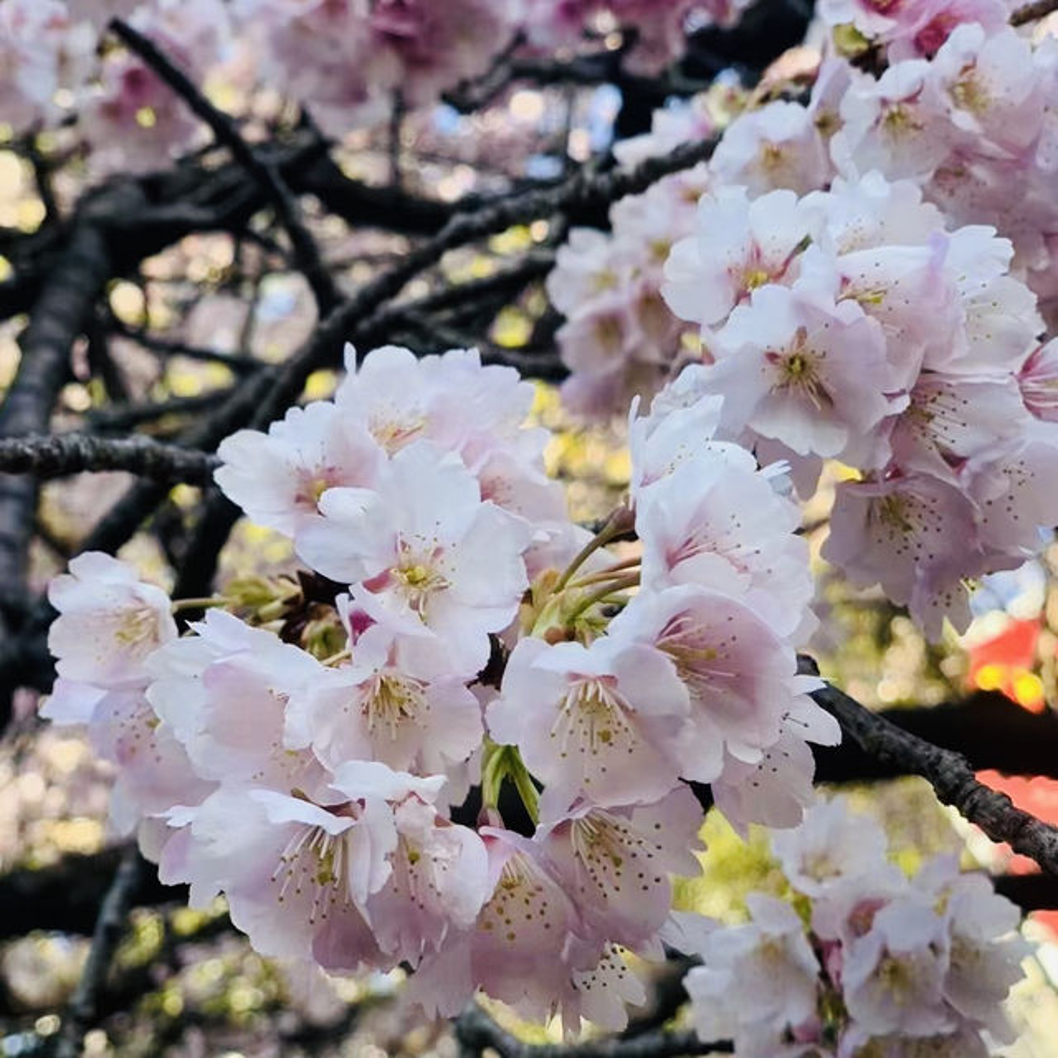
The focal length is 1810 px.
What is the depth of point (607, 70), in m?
0.829
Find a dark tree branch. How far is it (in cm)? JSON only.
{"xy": [243, 157], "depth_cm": 59.3}
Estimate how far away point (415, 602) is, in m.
0.318
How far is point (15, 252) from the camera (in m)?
0.738
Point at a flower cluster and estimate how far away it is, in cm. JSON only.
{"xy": [462, 691], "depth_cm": 31.3}
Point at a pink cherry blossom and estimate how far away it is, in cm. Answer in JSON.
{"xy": [424, 554], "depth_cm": 32.0}
